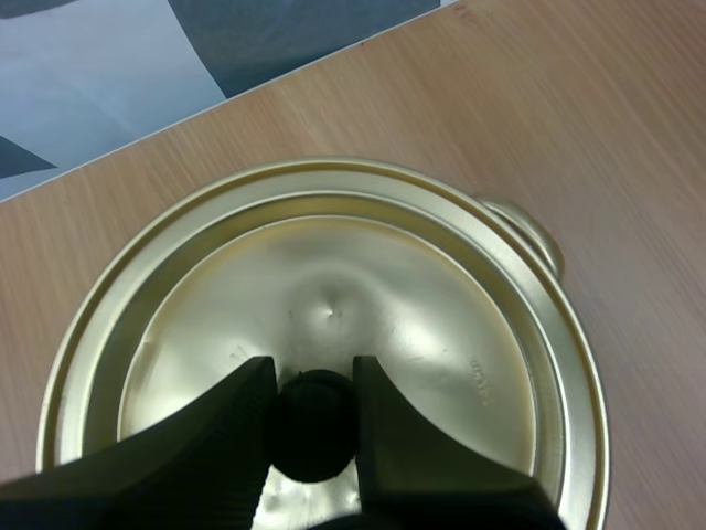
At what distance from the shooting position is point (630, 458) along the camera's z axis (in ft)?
0.703

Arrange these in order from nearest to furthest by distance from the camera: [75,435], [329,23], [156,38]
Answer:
[75,435] < [156,38] < [329,23]

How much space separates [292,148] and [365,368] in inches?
7.19

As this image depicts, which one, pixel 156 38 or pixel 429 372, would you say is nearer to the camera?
pixel 429 372

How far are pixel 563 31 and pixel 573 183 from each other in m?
0.107

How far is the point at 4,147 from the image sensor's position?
12.01 inches

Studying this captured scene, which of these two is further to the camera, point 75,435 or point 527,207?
point 527,207

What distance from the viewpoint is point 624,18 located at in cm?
27.5

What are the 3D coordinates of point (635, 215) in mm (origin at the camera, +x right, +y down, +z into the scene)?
(158, -28, 244)

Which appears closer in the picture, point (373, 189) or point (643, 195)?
point (373, 189)

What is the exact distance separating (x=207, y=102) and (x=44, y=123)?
0.362 ft

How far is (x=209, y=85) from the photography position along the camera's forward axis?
0.271 metres

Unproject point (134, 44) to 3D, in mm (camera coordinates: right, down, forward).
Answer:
(-123, -119, 230)

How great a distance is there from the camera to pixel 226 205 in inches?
5.50

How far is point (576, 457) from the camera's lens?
0.125 m

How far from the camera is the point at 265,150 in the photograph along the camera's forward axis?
0.263 m

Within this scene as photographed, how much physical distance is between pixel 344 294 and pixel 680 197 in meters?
0.220

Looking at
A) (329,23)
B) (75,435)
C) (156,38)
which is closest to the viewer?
(75,435)

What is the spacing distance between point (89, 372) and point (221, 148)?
170mm

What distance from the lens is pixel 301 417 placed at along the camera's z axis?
11.4cm

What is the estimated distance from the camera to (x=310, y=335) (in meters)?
0.145

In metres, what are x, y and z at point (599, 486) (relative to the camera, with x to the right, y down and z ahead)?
(0.069, 0.064, 0.122)

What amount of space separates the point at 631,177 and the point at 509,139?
74mm
